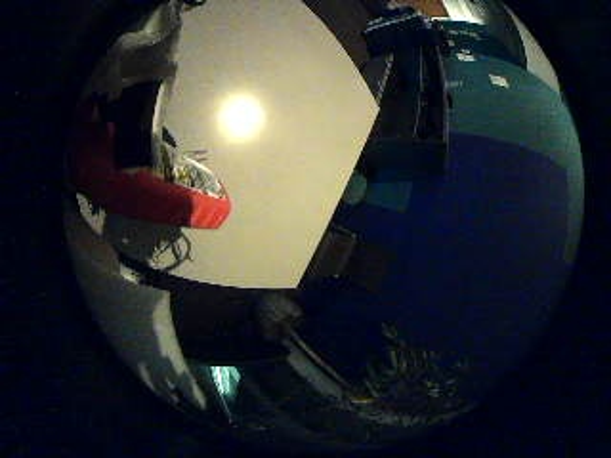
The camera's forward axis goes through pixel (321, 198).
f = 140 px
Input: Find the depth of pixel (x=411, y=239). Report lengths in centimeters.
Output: ~104.2 centimeters
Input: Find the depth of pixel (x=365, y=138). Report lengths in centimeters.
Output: ~54.7 centimeters
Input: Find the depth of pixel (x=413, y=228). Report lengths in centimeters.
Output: ~106.7 centimeters
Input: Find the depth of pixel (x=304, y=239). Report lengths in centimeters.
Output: ~42.8 centimeters
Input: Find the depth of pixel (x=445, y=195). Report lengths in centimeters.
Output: ~95.2 centimeters
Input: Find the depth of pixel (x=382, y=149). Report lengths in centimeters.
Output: ~107.2 centimeters
